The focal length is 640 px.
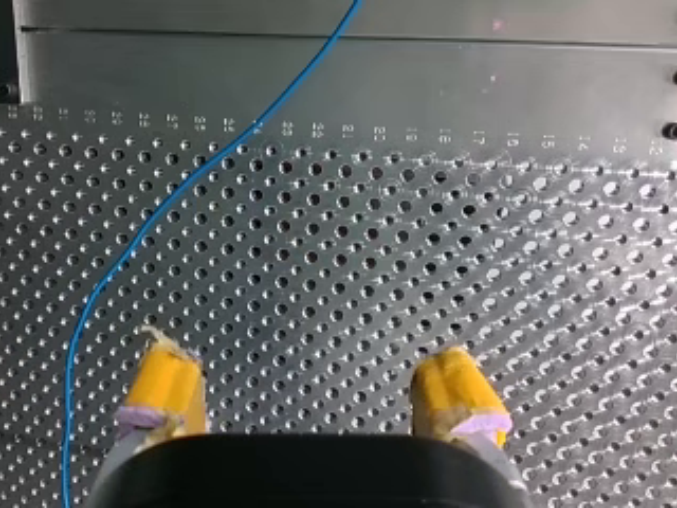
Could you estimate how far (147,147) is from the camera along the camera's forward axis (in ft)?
1.417

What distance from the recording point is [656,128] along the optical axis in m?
0.379

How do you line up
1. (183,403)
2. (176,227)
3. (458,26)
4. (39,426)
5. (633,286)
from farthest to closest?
(39,426) → (176,227) → (633,286) → (458,26) → (183,403)

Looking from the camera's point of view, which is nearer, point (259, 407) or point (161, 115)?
point (161, 115)

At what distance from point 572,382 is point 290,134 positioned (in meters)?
0.245

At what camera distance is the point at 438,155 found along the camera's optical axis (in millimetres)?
403

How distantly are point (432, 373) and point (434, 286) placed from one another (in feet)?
0.995

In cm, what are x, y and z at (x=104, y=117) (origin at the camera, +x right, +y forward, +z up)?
(-16.0, 43.2, 9.3)

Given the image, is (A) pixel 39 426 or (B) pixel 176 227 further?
(A) pixel 39 426

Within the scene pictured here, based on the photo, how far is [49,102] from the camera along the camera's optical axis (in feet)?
1.429

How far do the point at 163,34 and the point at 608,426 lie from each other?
38.7cm

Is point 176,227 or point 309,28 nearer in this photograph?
point 309,28

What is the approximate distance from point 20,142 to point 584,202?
0.382m

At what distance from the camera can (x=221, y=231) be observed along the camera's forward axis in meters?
0.439

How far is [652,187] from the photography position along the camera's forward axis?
38.8 centimetres

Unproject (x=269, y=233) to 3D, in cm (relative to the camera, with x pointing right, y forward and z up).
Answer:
(-4.7, 43.4, 1.4)

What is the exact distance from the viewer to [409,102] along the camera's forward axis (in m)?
0.397

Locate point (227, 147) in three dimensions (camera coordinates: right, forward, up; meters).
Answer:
(-0.072, 0.412, 0.069)

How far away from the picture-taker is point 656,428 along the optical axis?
0.424 m

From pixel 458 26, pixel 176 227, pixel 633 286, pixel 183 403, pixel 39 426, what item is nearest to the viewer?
pixel 183 403

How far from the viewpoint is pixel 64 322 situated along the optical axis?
1.577ft

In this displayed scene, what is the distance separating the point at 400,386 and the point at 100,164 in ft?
0.859

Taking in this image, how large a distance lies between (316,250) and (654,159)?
0.689 feet
